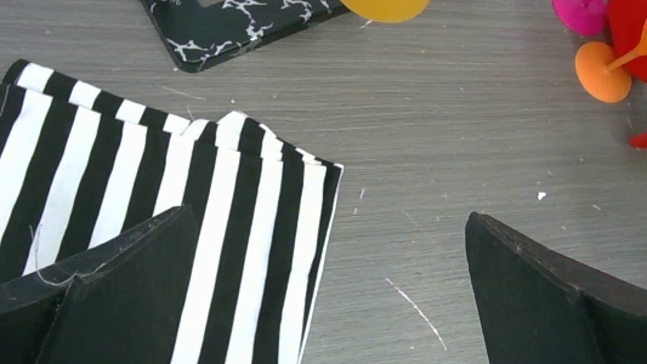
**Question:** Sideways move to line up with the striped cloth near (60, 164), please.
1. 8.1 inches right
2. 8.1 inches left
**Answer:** 2. 8.1 inches left

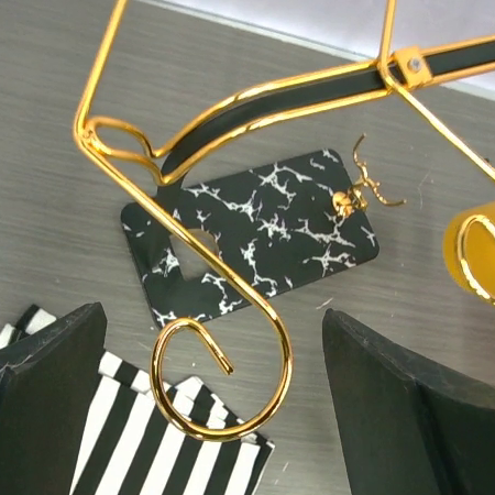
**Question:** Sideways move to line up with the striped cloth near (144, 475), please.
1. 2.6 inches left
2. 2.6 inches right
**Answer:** 1. 2.6 inches left

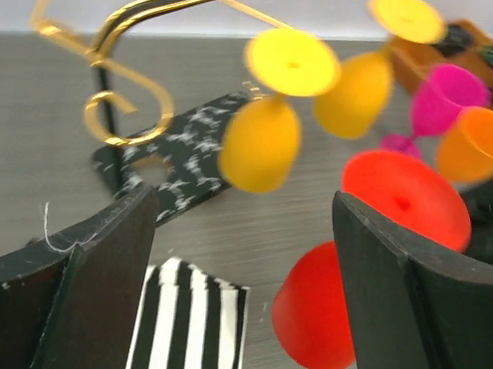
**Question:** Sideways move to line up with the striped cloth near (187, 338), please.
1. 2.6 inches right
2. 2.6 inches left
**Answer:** 2. 2.6 inches left

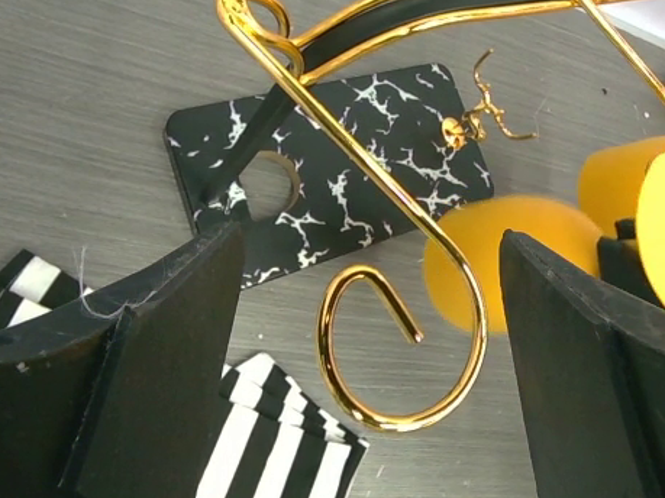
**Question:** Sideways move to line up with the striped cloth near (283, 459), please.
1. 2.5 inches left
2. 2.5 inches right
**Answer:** 1. 2.5 inches left

